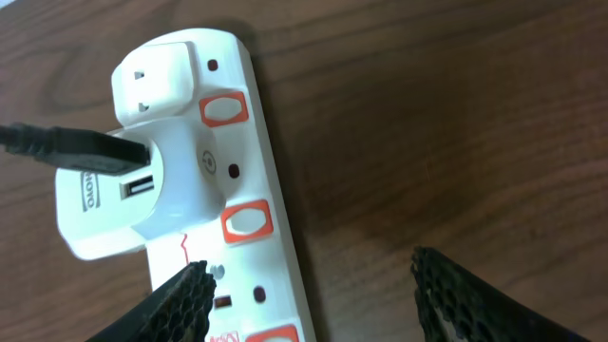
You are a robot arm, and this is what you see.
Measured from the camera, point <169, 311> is 2.9 inches away.
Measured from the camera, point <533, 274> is 5.0 inches away.
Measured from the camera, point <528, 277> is 5.0 inches away.
